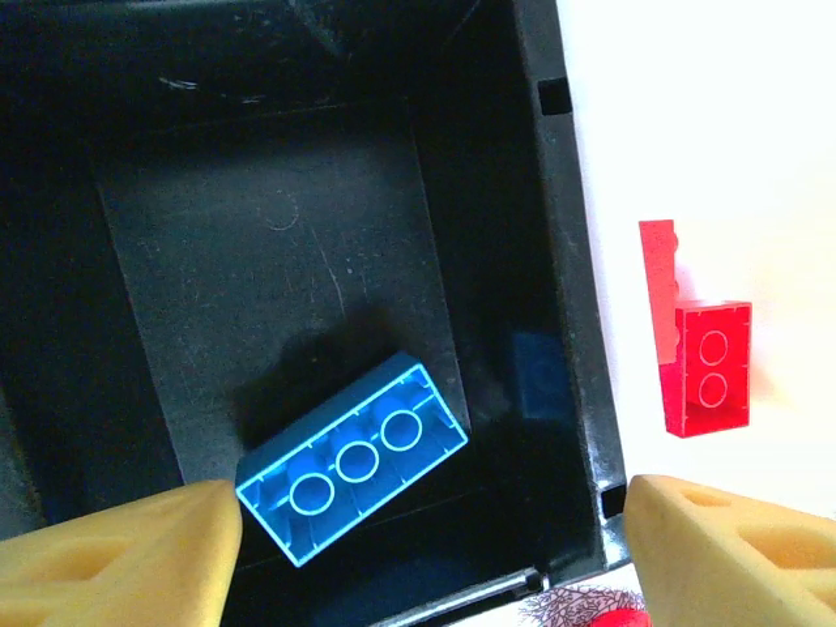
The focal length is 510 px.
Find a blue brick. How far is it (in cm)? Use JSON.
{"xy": [349, 456], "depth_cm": 15.4}
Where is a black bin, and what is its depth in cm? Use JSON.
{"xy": [265, 196], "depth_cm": 15.8}
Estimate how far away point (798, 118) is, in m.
0.21
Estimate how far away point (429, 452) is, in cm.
15.7
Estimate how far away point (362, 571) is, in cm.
15.8
